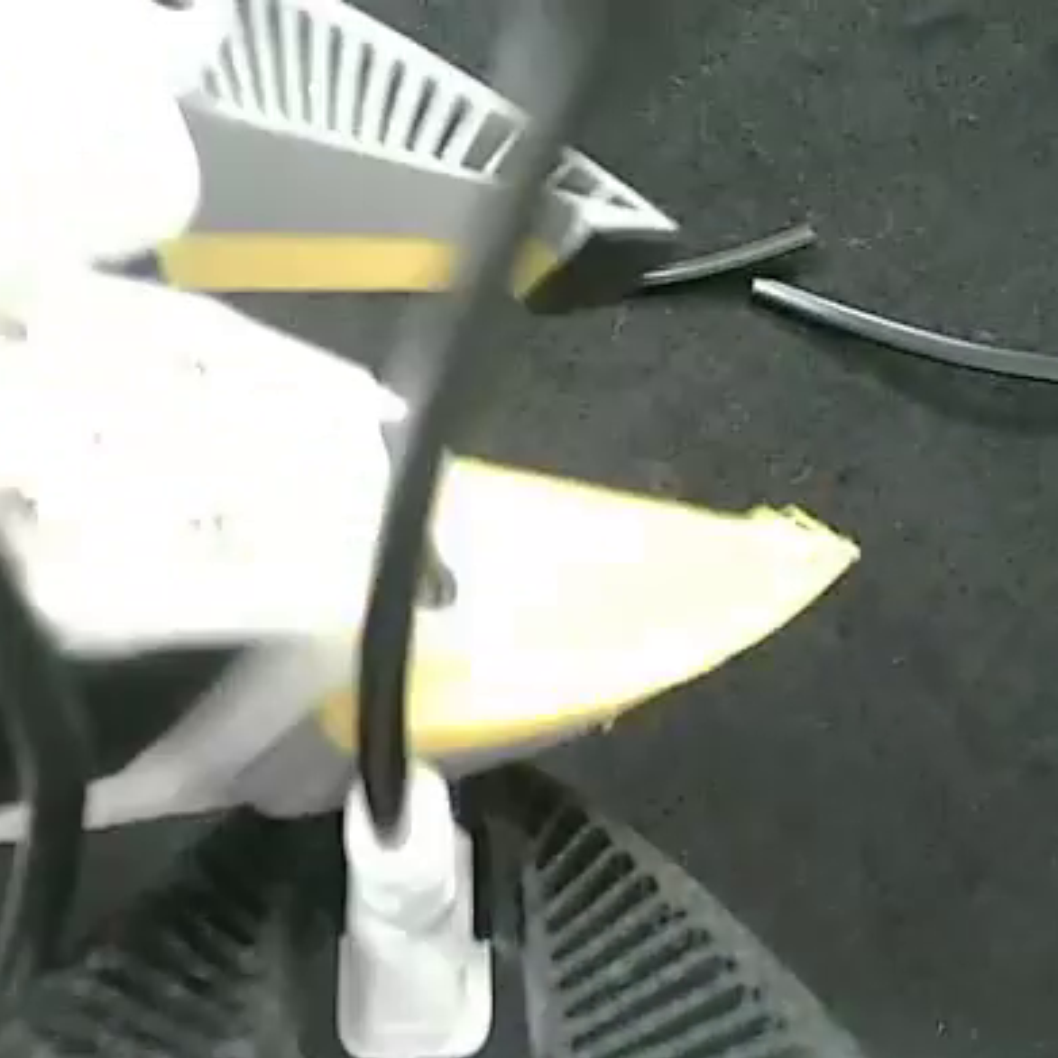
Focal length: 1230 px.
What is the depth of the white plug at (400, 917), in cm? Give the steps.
Real span ≈ 1.2 cm
Endpoints: (345, 917), (474, 917)
Span in the image = 474 - 345 = 129 px
Depth = focal length × real span / span in the image = 1230 × 1.2 / 129 = 11.4 cm
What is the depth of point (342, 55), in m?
0.124
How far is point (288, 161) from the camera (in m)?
0.116
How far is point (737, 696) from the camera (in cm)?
23.9
